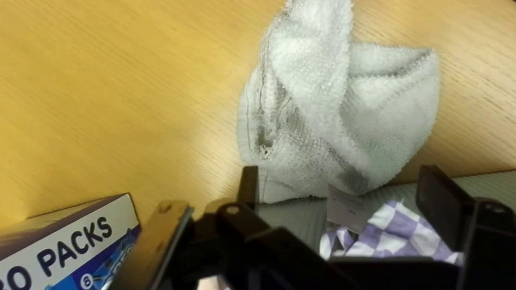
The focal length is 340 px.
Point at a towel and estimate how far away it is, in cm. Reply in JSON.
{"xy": [308, 94], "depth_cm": 26.5}
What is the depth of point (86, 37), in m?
0.391
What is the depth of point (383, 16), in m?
0.337
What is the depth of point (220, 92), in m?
0.377
